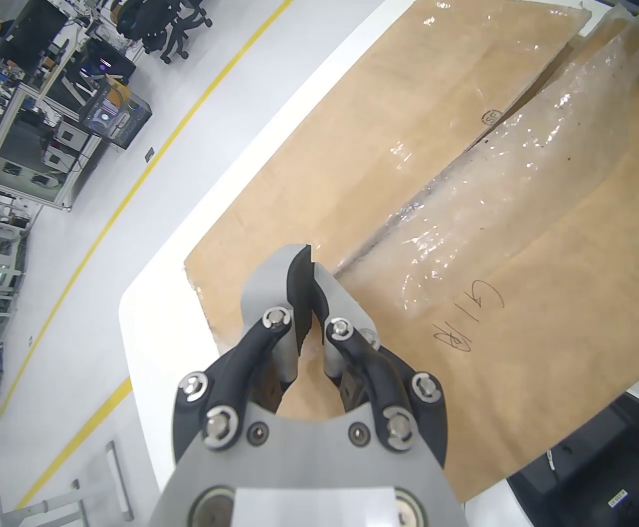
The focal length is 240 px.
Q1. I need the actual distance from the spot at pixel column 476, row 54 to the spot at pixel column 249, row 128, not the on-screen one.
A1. roughly 1.59 m

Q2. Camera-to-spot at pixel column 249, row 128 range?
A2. It's 1.46 m away.

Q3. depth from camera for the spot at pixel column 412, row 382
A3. Maybe 0.08 m.

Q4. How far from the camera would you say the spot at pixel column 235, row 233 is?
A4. About 0.21 m.

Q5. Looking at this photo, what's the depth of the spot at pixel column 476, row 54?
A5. Roughly 0.14 m from the viewpoint.

